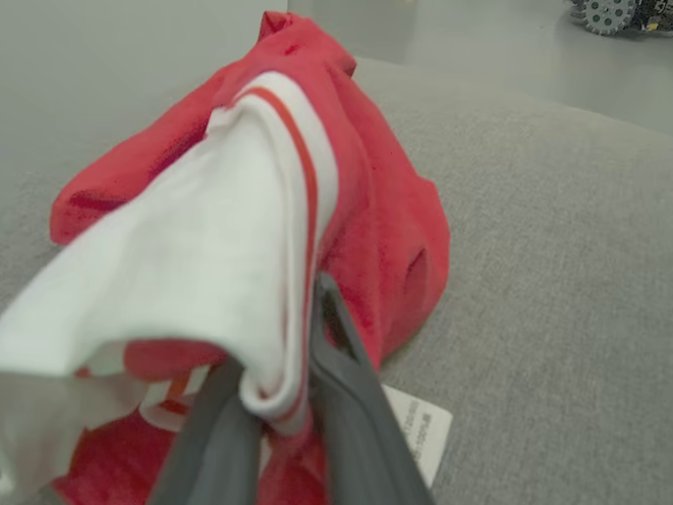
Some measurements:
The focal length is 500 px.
The vector from the surface at (625,157) to the surface at (325,407) has a length of 389 mm.
The vector from the surface at (631,21) to the surface at (221,452) has a length of 3234 mm.
The vector from the surface at (661,155) to the surface at (593,294) has a length of 218 mm.
Weighing the surface at (625,157) against the surface at (221,452) for camera distance, the nearer is the surface at (221,452).
The distance between the lens and the surface at (106,62) is 677 mm.
Comparing the surface at (631,21) and the surface at (325,407), the more distant object is the surface at (631,21).
The picture puts the surface at (661,155) at a depth of 400 mm.
Relative to the camera, the surface at (593,294) sits at a depth of 245 mm.
